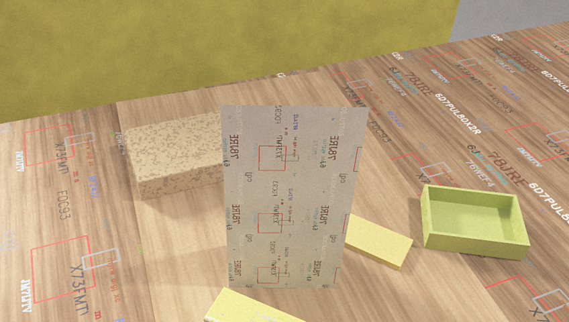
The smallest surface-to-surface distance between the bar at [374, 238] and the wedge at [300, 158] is 0.004 metres.
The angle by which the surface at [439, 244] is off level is 90°.
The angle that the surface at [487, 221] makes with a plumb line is 90°.
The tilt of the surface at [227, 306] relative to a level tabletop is 0°.
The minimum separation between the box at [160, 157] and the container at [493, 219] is 0.144 metres.
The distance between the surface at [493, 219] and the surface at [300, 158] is 0.232 metres.
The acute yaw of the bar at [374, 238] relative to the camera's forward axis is 63°.
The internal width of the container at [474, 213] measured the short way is 0.052 metres.
